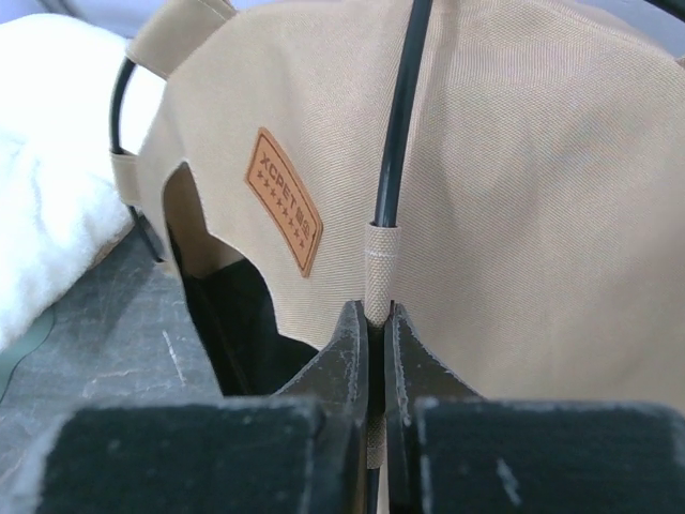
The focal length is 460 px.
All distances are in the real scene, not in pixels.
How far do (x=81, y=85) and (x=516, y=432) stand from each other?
61.1cm

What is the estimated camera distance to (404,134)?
128 mm

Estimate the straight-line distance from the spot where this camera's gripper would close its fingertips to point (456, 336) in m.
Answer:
0.06

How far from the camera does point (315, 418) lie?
1.53 inches

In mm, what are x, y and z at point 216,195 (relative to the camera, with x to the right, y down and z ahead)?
(-61, -30, 232)

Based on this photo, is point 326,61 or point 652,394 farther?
point 652,394

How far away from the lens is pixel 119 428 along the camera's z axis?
1.37 inches

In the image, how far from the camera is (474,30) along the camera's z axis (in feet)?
0.56

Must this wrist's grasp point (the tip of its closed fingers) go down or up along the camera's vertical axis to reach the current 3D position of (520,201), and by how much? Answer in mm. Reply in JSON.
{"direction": "up", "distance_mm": 40}

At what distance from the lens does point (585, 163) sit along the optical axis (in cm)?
17.7

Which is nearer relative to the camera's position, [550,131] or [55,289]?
[550,131]

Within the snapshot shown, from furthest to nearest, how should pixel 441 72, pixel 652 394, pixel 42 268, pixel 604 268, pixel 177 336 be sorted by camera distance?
pixel 177 336, pixel 42 268, pixel 652 394, pixel 604 268, pixel 441 72

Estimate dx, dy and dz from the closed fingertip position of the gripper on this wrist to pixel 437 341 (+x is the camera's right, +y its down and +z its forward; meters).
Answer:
(0.027, 0.016, 0.036)

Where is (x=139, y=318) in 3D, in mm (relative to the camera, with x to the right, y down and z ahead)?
(-226, 69, 538)

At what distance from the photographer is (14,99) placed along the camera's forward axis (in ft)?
1.80

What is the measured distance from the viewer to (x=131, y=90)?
0.53 metres

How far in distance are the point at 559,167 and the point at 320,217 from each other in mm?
97

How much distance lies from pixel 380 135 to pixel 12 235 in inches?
16.87

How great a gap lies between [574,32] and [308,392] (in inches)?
6.72

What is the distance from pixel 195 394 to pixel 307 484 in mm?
498

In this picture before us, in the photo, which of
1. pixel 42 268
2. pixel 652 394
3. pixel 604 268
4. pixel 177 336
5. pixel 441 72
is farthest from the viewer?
pixel 177 336

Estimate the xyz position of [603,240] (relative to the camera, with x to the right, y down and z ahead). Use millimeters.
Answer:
(110, -7, 185)

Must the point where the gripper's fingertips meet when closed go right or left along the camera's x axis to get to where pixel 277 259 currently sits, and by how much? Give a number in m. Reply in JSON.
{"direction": "left", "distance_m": 0.039}

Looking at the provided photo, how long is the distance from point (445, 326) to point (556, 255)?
0.06m

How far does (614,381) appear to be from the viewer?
0.707 ft

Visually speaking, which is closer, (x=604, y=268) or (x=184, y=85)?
(x=604, y=268)

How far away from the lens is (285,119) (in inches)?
7.36
